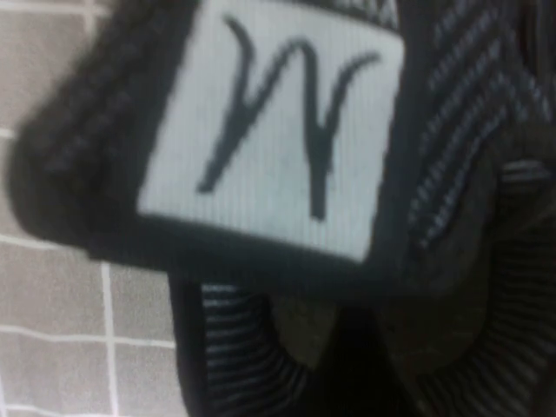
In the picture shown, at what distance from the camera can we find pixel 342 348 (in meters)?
0.08

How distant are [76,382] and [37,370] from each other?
0.051 feet

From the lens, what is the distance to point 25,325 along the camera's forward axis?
0.20m

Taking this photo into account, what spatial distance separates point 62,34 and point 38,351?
0.12m

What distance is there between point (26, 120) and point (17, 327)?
8.1 centimetres

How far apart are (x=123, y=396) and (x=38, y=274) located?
5.9cm

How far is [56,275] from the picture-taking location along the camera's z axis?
7.40 inches

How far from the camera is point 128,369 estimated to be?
0.20 metres

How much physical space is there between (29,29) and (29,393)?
0.461 ft

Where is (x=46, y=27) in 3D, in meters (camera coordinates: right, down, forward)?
(-0.066, -0.055, 0.155)

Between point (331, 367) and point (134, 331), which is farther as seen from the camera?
point (134, 331)

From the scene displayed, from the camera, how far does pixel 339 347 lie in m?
0.08

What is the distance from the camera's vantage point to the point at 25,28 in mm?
156

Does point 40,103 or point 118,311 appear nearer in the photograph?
point 40,103

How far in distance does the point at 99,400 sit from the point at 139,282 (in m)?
0.06

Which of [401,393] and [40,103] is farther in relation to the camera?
[40,103]

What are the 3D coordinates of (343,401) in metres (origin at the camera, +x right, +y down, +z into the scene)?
(0.009, 0.024, 0.068)

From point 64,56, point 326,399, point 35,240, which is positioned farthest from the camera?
point 35,240

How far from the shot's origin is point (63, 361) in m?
0.20

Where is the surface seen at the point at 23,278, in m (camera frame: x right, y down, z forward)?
(-0.089, 0.023, 0.190)

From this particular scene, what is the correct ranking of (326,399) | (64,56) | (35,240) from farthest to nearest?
1. (35,240)
2. (64,56)
3. (326,399)

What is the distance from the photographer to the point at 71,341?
7.83 inches

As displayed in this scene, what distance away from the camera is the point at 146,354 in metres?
0.20
